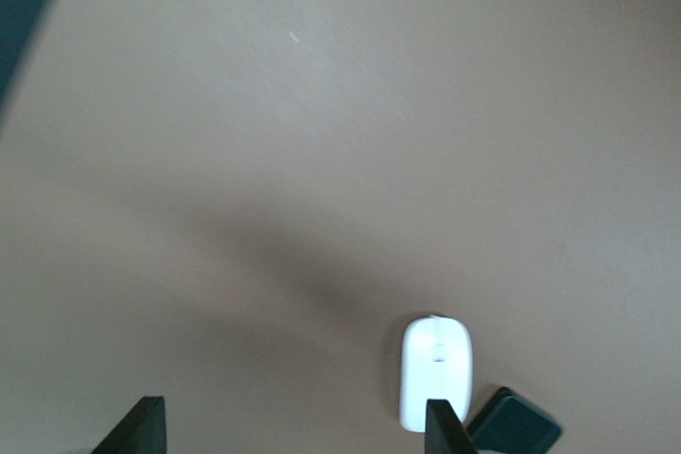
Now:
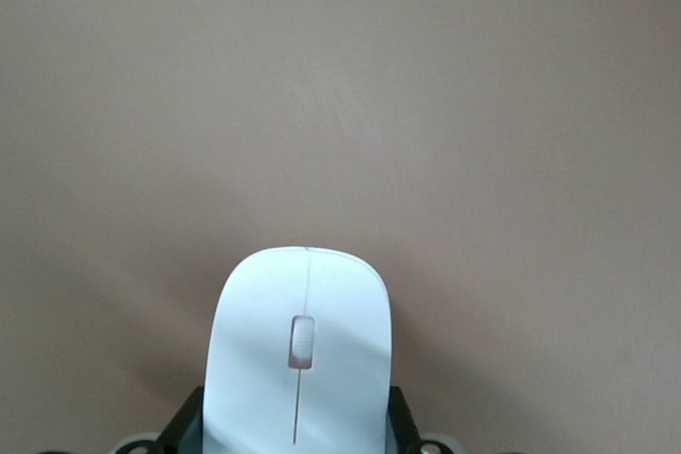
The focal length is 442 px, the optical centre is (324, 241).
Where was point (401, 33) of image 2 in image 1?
[427, 66]
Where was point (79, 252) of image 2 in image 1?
[233, 223]
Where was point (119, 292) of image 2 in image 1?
[262, 245]
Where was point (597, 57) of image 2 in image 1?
[542, 72]
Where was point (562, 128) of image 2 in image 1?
[523, 117]
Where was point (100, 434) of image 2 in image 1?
[258, 333]
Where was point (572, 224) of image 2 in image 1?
[531, 174]
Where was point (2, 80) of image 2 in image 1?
[170, 117]
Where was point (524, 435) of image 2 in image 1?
[509, 298]
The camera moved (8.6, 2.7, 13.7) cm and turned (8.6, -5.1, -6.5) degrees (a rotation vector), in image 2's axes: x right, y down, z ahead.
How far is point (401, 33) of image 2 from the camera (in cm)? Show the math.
Same point in image 1: (427, 66)
Lens distortion: small
With the camera's turn undone = (427, 66) rotated by (-8.6, 5.1, 6.5) degrees = (479, 150)
Disparity in y = 150 − 33 = 117 px
Pixels from centre = 150 − 241 = -91 px
Depth = (focal length × move down − pixels from centre × move ahead) ÷ disparity = (442 × 2.7 − (-91) × 13.7) ÷ 117 = (1193.4 − (-1246.7)) ÷ 117 = 2440.1 ÷ 117 = 20.9 cm
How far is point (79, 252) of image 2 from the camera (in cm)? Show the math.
Same point in image 1: (233, 223)
Lens distortion: small
With the camera's turn undone = (233, 223) rotated by (-8.6, 5.1, 6.5) degrees = (272, 281)
Disparity in x = 272 − 79 = 193 px
Pixels from centre = 272 − 324 = -52 px
Depth = (focal length × move right − pixels from centre × move ahead) ÷ disparity = (442 × 8.6 − (-52) × 13.7) ÷ 193 = (3801.2 − (-712.4)) ÷ 193 = 4513.6 ÷ 193 = 23.4 cm
